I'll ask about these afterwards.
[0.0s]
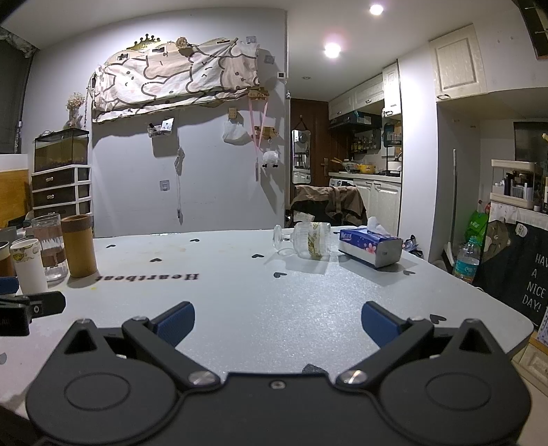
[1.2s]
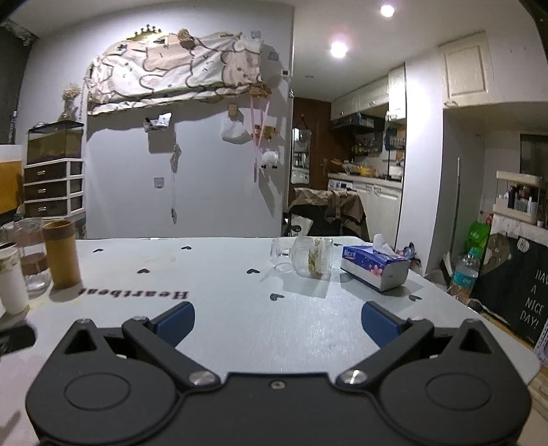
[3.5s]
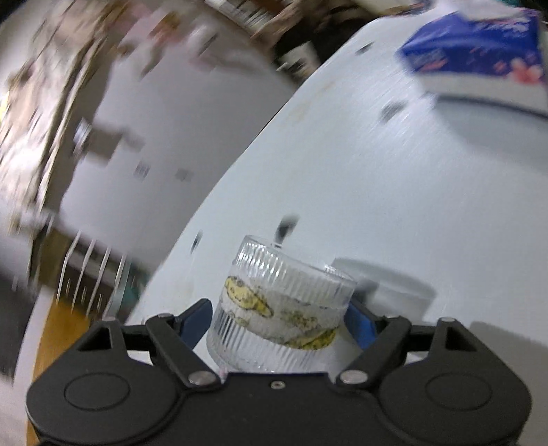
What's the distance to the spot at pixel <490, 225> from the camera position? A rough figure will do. 11 centimeters
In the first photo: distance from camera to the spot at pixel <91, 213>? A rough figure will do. 124 centimeters
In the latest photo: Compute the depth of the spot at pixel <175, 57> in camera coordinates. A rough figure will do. 78 centimeters
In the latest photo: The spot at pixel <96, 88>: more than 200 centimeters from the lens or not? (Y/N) N
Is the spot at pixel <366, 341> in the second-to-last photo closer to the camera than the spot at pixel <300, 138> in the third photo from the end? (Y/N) Y
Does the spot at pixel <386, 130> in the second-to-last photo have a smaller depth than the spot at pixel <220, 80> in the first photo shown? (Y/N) N
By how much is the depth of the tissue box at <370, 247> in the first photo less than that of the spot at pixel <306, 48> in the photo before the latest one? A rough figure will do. 136 centimeters
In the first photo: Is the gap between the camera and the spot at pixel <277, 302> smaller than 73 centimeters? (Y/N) Y
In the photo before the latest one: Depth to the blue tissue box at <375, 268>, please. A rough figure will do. 44 centimeters
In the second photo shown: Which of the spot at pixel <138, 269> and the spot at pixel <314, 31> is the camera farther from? The spot at pixel <314, 31>
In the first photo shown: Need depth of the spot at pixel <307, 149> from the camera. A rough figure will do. 355 centimeters
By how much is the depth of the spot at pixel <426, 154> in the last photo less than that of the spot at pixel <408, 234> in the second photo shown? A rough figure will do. 166 centimeters
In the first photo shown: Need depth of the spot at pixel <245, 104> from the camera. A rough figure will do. 130 centimeters
